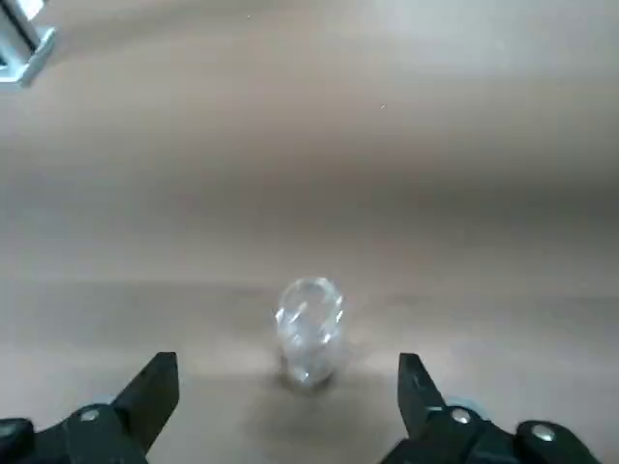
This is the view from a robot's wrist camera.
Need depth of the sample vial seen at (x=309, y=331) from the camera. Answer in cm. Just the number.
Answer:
20
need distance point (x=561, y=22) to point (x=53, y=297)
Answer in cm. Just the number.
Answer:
49
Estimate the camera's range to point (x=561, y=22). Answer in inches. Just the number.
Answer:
14
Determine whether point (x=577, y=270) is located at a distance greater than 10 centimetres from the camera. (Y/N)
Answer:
Y
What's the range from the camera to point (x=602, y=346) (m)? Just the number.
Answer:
0.20
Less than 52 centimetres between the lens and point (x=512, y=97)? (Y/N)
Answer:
Y
